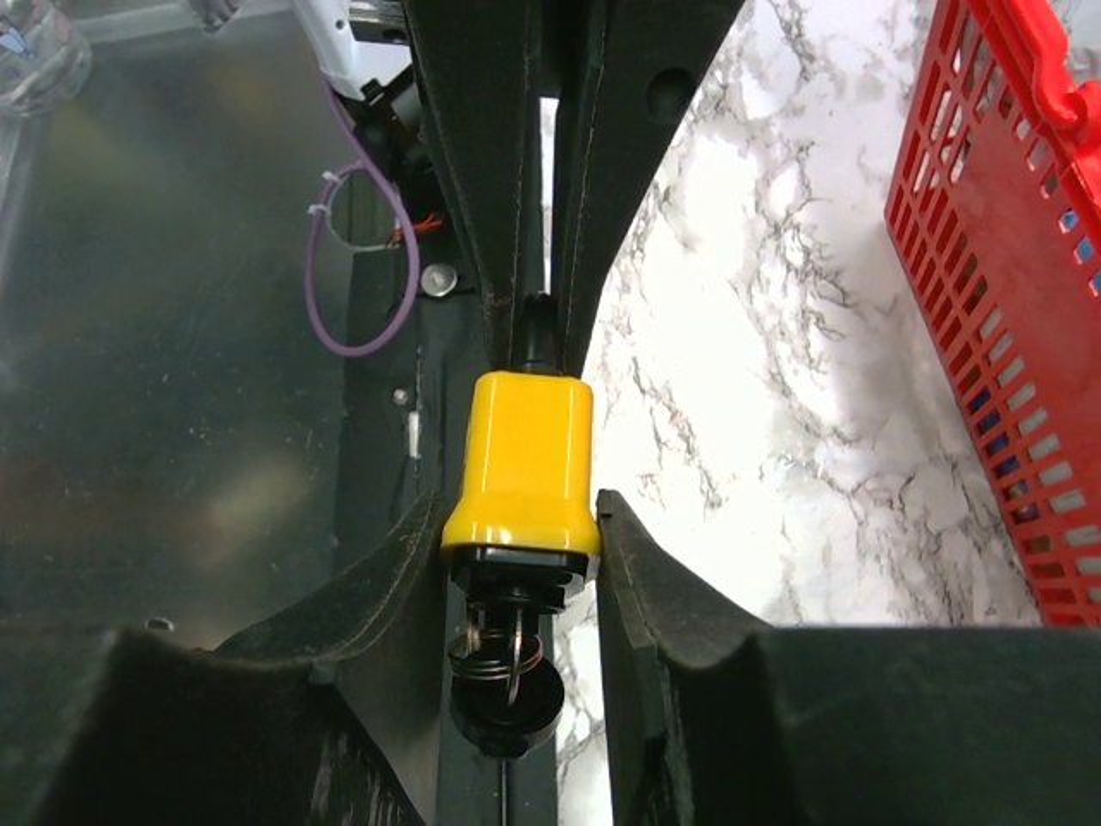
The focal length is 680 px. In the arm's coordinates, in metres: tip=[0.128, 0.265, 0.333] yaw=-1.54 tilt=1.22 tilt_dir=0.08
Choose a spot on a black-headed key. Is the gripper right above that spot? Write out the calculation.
Black-headed key: at (513, 708)
Spot straight below the gripper: (527, 505)
Gap right in the picture: about 0.000 m
Gap up in the picture: about -0.041 m
Picture right, in the arm's axes = (cos(yaw), sin(yaw)) = (cos(-1.54), sin(-1.54)) = (0.031, -1.000)
Picture up, in the arm's axes = (-sin(yaw), cos(yaw)) = (1.000, 0.031)
Move = gap right * picture right + gap up * picture up = 0.000 * (0.031, -1.000) + (-0.041) * (1.000, 0.031) = (-0.041, -0.001) m
Target = tip + move = (0.128, 0.265) + (-0.041, -0.001) = (0.087, 0.264) m
Distance to move = sqrt((-0.041)^2 + (-0.001)^2) = 0.041 m
Lined up (within 0.02 m)? 0.041 >= 0.02, so no
